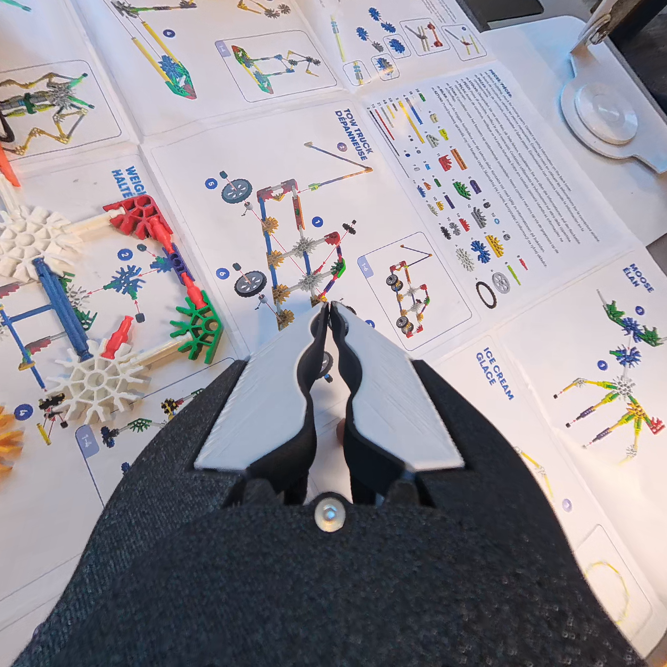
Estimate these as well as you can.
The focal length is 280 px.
What's the distance to the spot at (460, 293) from the camera position? A rough figure will do. Tell me briefly.
0.18 m or so.
Distance between the spot at (460, 293) and the spot at (252, 22) please
A rough figure will do. Tell me briefly.
Somewhere around 0.24 m.
Find which of the spot at (13, 40) and the spot at (453, 450) lies farther from the camera. Tell me briefly.
I think the spot at (13, 40).
How much distance separates the camera from the spot at (413, 369)? A rough figure will do. Tell me briefly.
About 0.09 m.
Depth reading at the spot at (538, 381)? A rough figure will do. Tell me briefly.
The camera is 0.18 m from the spot at (538, 381).
Guess how far the spot at (336, 429) is from the lens. A rough figure will do. Tell me briefly.
It's 0.15 m away.
